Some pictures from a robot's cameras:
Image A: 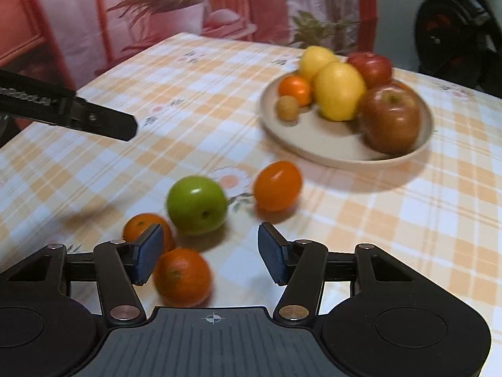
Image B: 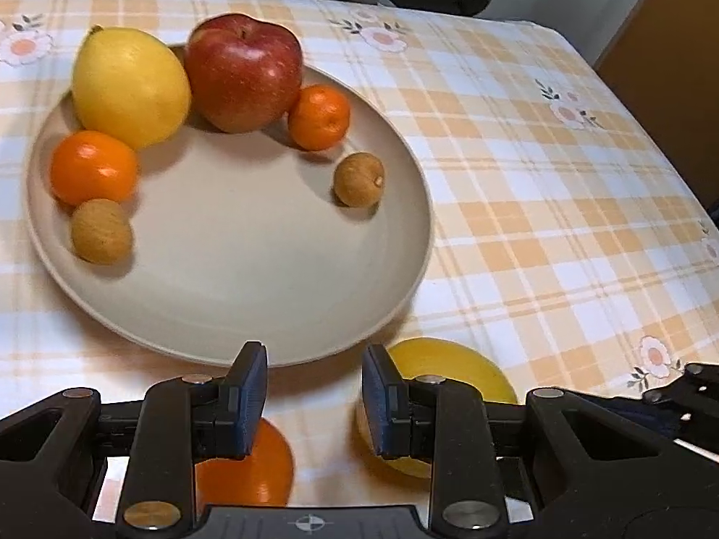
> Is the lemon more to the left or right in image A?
right
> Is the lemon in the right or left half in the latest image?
left
